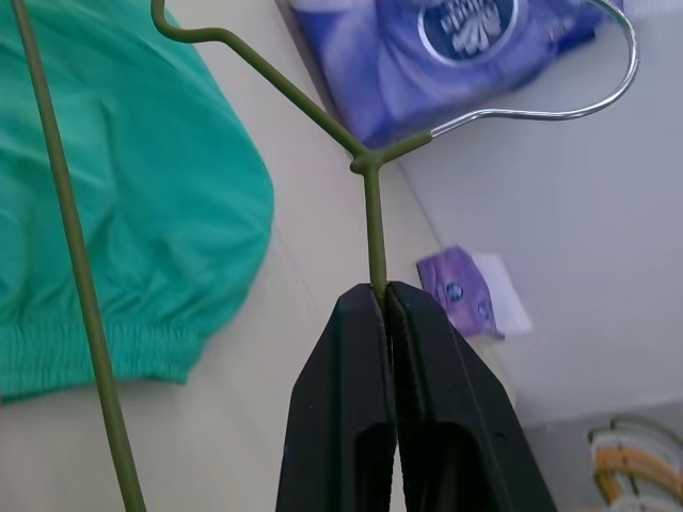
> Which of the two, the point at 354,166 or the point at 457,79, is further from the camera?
point at 457,79
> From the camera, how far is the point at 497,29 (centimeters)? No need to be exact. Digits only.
45
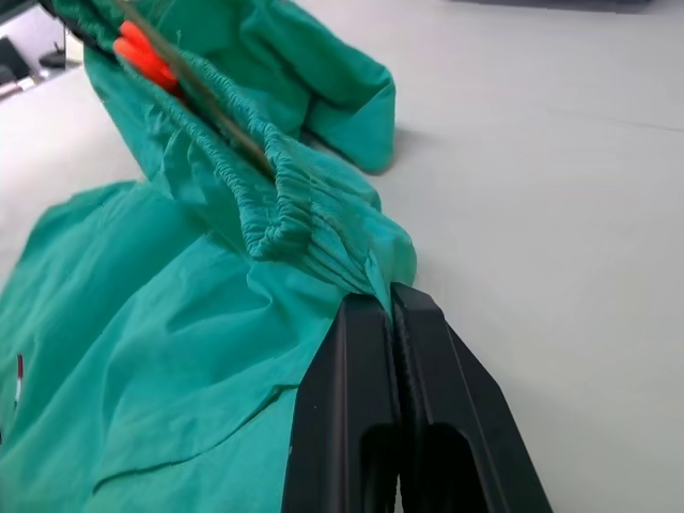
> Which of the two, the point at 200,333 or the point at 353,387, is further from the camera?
point at 200,333
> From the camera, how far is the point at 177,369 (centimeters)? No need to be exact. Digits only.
16
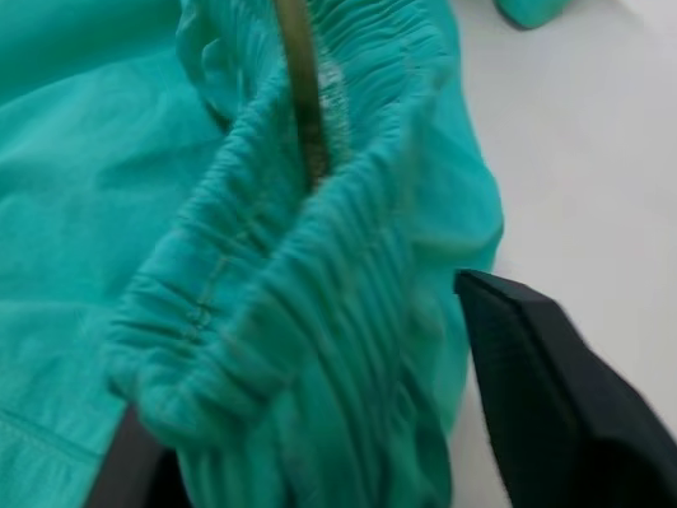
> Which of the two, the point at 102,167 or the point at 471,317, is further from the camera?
point at 102,167
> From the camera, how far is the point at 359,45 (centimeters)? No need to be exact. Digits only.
10
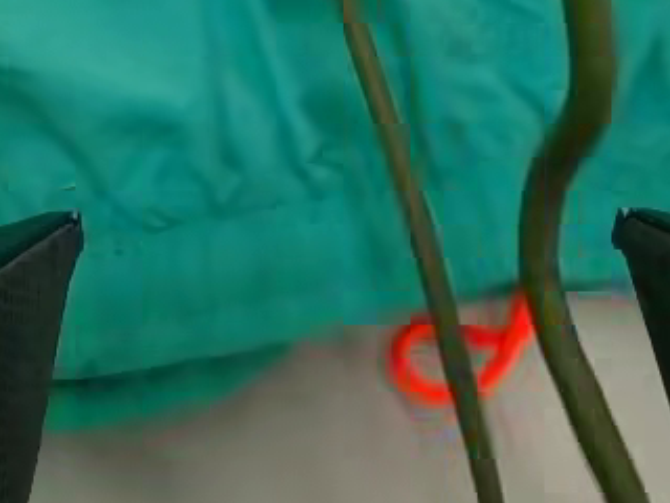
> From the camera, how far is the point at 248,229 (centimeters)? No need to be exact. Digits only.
17
